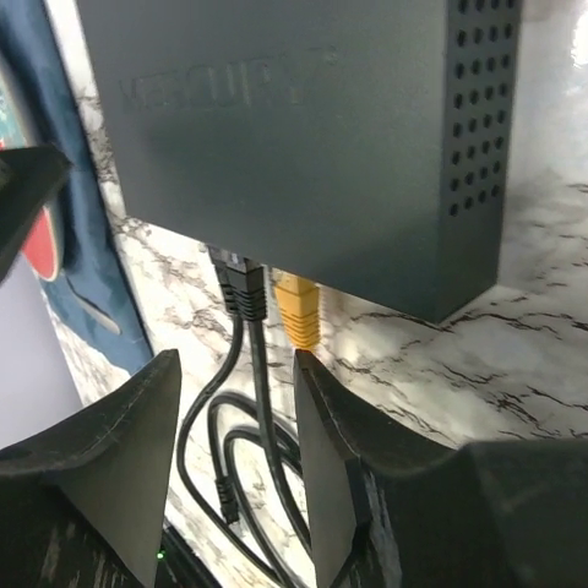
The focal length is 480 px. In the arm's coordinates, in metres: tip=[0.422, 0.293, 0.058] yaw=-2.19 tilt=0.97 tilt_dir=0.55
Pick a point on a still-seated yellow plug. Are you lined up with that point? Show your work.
Still-seated yellow plug: at (297, 293)
Spot straight below the gripper: (293, 333)
Offset right in the image ≈ 0.002 m
Offset up in the image ≈ 0.016 m
Image right, in the arm's axes = (cos(yaw), sin(yaw)) = (cos(-2.19), sin(-2.19)) = (-0.580, -0.814)
Image up, in the arm's axes = (-sin(yaw), cos(yaw)) = (0.814, -0.580)
Move = offset right * image right + offset up * image up = 0.002 * (-0.580, -0.814) + 0.016 * (0.814, -0.580) = (0.012, -0.011) m
Goal = tip + move = (0.422, 0.293) + (0.012, -0.011) = (0.434, 0.282) m
Length of the move = sqrt(0.012^2 + (-0.011)^2) = 0.016 m
Lined up (within 0.02 m)? 0.016 < 0.02, so yes
